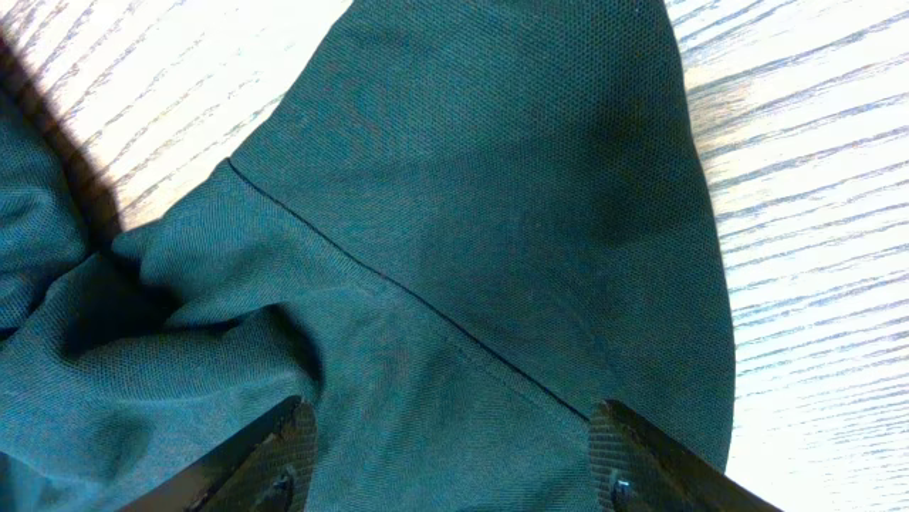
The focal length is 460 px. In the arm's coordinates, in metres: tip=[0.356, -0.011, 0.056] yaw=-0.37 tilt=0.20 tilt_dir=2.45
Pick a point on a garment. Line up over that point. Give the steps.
Garment: pixel (436, 265)
Where the gripper would land: (487, 295)
Offset right in the picture ≈ -0.017 m
Offset up in the picture ≈ 0.010 m
Picture right, in the arm's axes = (cos(yaw), sin(yaw)) = (cos(-0.37), sin(-0.37)) = (0.932, -0.362)
Picture up, in the arm's axes = (-sin(yaw), cos(yaw)) = (0.362, 0.932)
Move = offset right × picture right + offset up × picture up = -0.017 × (0.932, -0.362) + 0.010 × (0.362, 0.932) = (-0.012, 0.015) m
New position = tip + move = (0.356, -0.011) + (-0.012, 0.015) = (0.344, 0.004) m
Length of the move = √((-0.012)² + 0.015²) = 0.019 m
Lined up to begin with (within 0.02 m)? 0.019 < 0.02, so yes
